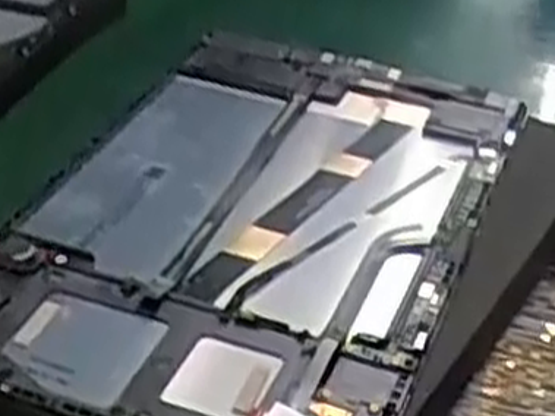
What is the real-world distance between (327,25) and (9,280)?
1210mm

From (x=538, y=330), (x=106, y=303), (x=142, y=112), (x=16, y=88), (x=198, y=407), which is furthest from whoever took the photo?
(x=16, y=88)

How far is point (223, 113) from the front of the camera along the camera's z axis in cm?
46.8

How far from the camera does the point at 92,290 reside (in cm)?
37.1

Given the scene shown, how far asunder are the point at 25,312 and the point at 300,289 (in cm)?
8.7

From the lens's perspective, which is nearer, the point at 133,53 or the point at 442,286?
the point at 442,286

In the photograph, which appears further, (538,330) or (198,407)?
(538,330)

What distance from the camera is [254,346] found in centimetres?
35.5

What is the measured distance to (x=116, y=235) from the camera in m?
0.392

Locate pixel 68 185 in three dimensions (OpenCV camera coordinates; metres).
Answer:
(-0.076, -0.008, 0.419)

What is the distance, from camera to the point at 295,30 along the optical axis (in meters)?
1.580

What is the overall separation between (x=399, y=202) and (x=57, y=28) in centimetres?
26.4

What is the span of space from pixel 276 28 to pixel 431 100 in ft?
3.780

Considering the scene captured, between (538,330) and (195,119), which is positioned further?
(195,119)

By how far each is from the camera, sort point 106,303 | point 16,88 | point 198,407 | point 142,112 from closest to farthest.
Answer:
point 198,407, point 106,303, point 142,112, point 16,88

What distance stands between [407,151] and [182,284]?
12.4cm

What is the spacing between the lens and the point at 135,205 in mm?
411

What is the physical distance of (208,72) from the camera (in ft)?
1.627

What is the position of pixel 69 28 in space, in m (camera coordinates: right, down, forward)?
(-0.111, -0.096, 0.617)

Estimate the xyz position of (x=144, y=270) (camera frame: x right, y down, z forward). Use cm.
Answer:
(-4.3, 2.0, 37.5)

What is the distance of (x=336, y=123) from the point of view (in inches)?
18.48

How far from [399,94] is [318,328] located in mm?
160

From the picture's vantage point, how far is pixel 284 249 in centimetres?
39.4
